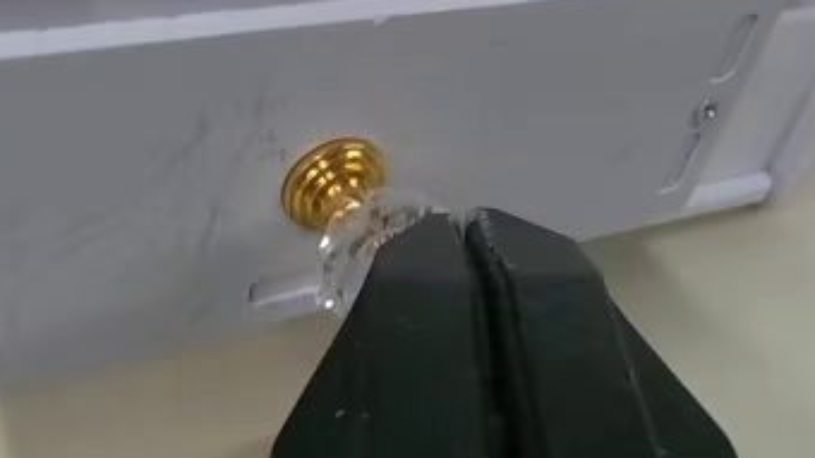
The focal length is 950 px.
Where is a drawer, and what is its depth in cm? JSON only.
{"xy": [159, 205], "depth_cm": 10.5}
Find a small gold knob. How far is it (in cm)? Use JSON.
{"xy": [334, 181], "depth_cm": 11.1}
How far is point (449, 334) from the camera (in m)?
0.071
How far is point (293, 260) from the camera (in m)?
0.119
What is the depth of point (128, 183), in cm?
10.1
